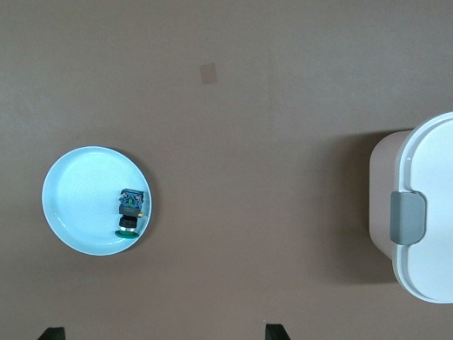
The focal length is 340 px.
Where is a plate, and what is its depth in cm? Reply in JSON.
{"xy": [82, 199], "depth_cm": 57.2}
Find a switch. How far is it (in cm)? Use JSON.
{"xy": [131, 210], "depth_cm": 54.2}
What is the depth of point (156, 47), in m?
0.521
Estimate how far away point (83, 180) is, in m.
0.566
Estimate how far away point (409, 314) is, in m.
0.580
